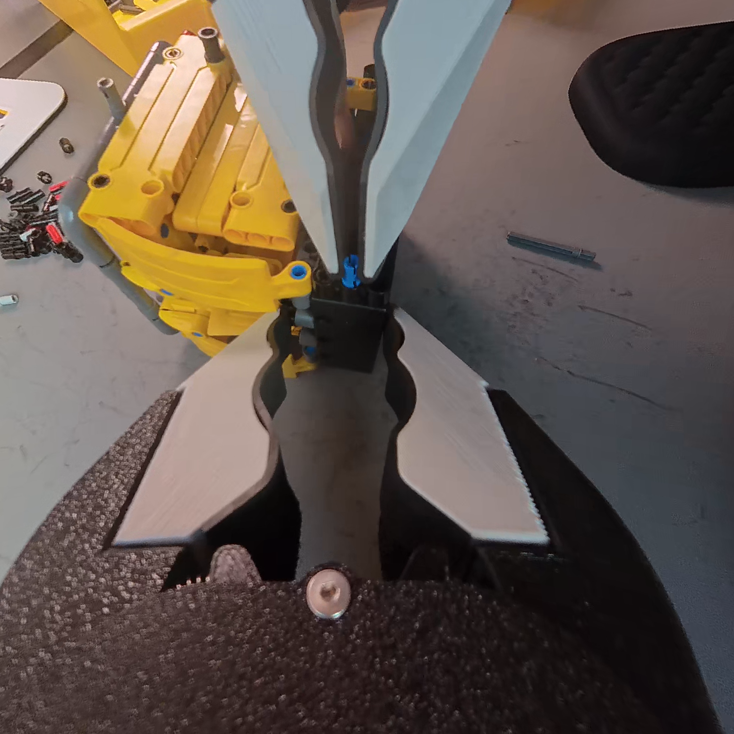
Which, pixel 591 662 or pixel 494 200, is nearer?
pixel 591 662

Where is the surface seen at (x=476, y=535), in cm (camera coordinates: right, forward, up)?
(1.8, 6.6, -2.8)

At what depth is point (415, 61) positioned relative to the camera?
0.076m

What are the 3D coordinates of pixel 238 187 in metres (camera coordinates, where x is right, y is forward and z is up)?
(-0.043, 0.120, 0.060)

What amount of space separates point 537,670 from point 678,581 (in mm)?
138

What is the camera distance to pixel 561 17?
29.8 cm

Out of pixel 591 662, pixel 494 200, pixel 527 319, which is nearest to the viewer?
pixel 591 662

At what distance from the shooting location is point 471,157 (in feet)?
0.786

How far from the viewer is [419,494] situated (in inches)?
2.82

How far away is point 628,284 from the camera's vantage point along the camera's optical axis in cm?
19.8

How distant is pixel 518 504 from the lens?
72 millimetres

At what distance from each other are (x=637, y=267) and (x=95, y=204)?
23.7 centimetres

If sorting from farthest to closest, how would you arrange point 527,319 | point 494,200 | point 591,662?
point 494,200 > point 527,319 > point 591,662

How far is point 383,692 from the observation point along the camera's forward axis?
4.5cm

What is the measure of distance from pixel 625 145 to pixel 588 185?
27 millimetres

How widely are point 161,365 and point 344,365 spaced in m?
0.098

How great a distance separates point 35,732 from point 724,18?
1.585 ft

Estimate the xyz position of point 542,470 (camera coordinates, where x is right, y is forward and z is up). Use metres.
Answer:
(0.034, 0.078, -0.020)

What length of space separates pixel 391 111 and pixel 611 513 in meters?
0.089

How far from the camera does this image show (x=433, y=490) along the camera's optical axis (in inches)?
2.86

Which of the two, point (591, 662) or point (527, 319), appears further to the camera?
point (527, 319)

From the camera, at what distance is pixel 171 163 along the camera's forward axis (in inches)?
4.37

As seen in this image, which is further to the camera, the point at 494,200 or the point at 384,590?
the point at 494,200
